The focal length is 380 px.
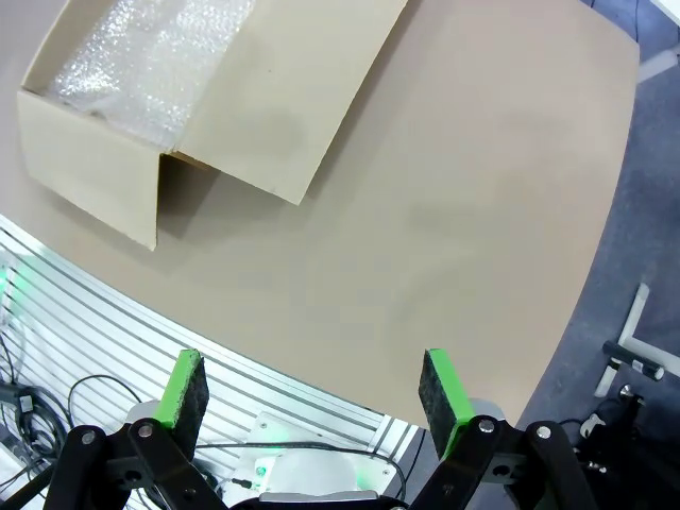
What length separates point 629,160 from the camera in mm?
1197

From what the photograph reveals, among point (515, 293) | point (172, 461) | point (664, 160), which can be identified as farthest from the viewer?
point (664, 160)

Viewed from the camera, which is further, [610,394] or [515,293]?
[610,394]

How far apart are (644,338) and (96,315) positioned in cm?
186.1

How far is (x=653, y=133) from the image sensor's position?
1180 mm

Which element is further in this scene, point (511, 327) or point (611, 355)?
point (611, 355)

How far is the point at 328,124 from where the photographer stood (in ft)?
1.152

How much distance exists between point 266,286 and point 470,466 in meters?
0.347

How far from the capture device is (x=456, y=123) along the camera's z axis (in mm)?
383

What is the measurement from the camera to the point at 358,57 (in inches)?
13.40

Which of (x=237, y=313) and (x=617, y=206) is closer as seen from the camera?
(x=237, y=313)

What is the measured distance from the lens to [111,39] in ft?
1.240

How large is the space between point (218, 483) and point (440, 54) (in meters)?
0.733

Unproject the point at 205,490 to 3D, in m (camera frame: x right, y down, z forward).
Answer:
(-0.029, 0.050, 0.070)

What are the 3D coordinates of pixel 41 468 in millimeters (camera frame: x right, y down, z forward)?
(-658, 454, 566)

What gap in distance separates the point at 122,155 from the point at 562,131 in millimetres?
467

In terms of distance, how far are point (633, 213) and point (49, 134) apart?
1.743 m

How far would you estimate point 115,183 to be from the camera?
32.8 cm

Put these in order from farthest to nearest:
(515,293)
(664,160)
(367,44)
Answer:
(664,160) → (515,293) → (367,44)

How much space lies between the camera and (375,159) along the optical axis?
390mm

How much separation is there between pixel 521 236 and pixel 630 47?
1.133 feet

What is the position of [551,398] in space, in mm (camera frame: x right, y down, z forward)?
(827, 535, 1277)

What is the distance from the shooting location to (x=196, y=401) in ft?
0.382
